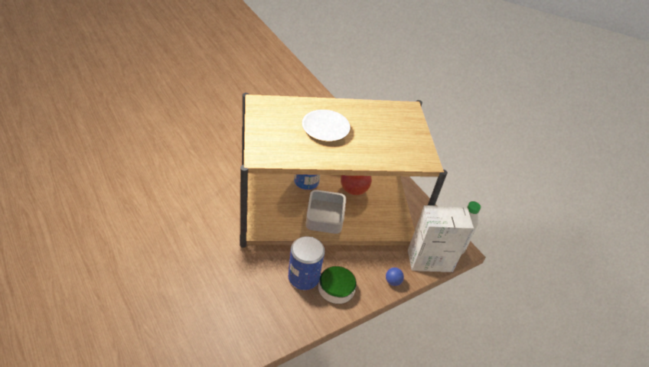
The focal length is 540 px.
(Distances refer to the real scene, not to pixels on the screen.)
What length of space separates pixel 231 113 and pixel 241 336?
0.755 m

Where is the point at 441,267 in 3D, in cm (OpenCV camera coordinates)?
(28.4, 20.3, 129.5)

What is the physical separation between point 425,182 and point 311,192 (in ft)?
4.324

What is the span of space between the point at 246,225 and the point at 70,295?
1.315 ft

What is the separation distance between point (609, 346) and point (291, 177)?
4.833 ft

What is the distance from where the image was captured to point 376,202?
1.425 m

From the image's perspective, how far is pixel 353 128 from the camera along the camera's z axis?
1246 millimetres

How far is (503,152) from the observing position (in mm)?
2818

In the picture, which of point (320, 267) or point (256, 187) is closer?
point (320, 267)

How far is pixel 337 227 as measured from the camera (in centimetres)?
131.7

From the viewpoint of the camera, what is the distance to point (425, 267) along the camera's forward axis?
1.294 m

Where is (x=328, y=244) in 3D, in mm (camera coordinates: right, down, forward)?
(10, 150, 1324)

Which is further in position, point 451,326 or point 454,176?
point 454,176

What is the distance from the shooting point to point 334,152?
1.180 metres

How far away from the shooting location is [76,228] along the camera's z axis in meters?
1.272

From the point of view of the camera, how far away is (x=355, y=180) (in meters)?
1.382

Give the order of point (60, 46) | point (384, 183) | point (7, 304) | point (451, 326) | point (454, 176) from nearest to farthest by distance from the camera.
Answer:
1. point (7, 304)
2. point (384, 183)
3. point (60, 46)
4. point (451, 326)
5. point (454, 176)
